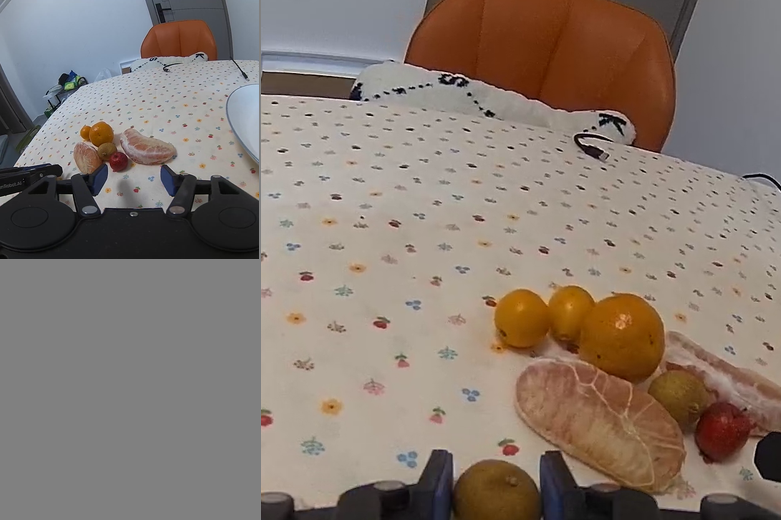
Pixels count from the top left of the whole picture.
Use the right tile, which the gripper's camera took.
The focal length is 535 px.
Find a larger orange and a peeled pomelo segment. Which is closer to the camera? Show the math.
Larger orange: pixel (620, 335), depth ≈ 21.9 cm
Peeled pomelo segment: pixel (599, 425), depth ≈ 19.8 cm
Compare the depths: 19.8 < 21.9
Closer to the camera: peeled pomelo segment
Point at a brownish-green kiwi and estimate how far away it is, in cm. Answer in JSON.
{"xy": [495, 504], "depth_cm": 13.5}
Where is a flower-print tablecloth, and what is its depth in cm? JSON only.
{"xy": [277, 259], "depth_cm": 24.6}
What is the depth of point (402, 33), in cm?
146.3
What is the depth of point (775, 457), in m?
0.162
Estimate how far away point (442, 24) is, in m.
0.819
